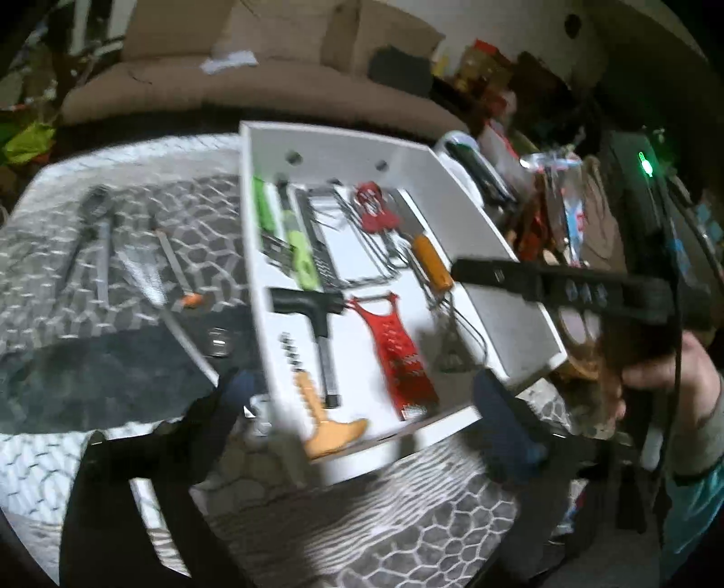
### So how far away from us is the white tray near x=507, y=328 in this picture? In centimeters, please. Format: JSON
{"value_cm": 32.8}

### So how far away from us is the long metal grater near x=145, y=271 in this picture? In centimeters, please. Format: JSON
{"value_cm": 23.8}

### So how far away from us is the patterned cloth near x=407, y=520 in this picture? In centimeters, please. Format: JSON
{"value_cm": 19.5}

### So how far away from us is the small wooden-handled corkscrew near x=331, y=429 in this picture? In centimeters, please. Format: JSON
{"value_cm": 21.5}

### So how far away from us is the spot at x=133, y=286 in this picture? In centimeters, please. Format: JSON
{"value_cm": 22.3}

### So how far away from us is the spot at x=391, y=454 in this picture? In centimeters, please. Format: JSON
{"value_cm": 14.1}

